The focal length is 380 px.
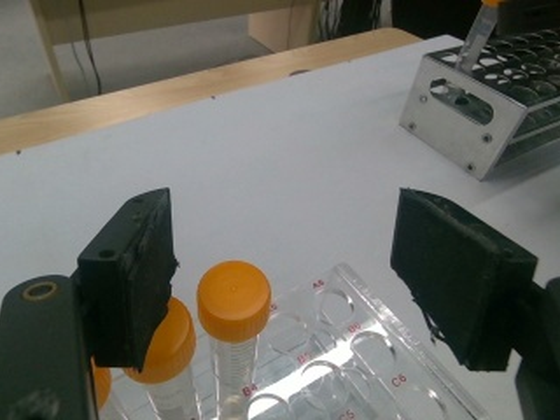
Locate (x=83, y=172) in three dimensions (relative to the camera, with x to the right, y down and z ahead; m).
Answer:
(-0.168, -0.032, 0.310)

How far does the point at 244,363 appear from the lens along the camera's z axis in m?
0.119

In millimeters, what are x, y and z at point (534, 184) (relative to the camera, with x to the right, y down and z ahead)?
(221, -22, 351)

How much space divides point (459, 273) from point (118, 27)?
1.543 m

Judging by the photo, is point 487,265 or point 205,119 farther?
point 205,119

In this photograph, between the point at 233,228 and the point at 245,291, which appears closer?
the point at 245,291

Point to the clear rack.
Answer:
(364, 349)

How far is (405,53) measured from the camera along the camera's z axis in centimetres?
54.1

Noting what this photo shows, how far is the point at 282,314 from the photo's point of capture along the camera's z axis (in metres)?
0.159

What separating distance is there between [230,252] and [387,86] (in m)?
0.309

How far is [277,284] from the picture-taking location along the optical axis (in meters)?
0.251

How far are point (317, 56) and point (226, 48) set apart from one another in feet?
5.847

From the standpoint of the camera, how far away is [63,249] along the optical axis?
0.252 metres

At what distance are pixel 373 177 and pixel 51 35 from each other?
54.35 inches

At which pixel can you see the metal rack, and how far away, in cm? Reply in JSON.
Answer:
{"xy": [476, 112], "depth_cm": 34.5}

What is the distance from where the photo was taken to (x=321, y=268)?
26.3 centimetres

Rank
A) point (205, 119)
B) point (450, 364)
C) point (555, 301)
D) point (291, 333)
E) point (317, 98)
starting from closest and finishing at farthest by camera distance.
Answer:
point (555, 301), point (291, 333), point (450, 364), point (205, 119), point (317, 98)

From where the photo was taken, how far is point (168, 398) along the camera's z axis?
0.353 feet

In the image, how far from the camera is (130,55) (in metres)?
2.008
